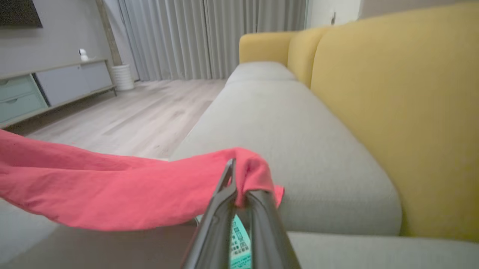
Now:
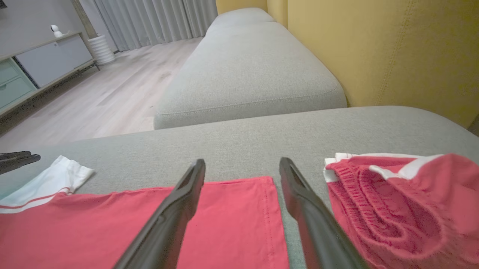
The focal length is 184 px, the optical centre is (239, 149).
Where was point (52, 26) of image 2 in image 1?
[81, 50]
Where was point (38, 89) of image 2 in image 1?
[48, 107]
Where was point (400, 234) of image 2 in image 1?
out of view
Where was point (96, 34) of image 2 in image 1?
[121, 62]
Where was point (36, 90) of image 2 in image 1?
[46, 108]
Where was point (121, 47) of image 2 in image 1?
[143, 77]
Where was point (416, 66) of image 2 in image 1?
out of view
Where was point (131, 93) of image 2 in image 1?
[140, 126]
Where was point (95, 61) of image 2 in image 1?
[114, 87]
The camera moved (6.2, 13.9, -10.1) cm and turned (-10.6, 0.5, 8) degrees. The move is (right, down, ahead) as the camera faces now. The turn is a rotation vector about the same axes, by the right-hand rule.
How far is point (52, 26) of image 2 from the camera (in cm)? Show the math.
Match in image 1: (81, 50)
Lens distortion: too large to triangulate
Depth by eye ≈ 202.8 cm
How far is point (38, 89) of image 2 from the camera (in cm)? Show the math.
Match in image 1: (48, 107)
Lens distortion: too large to triangulate
Depth by eye ≈ 170.7 cm
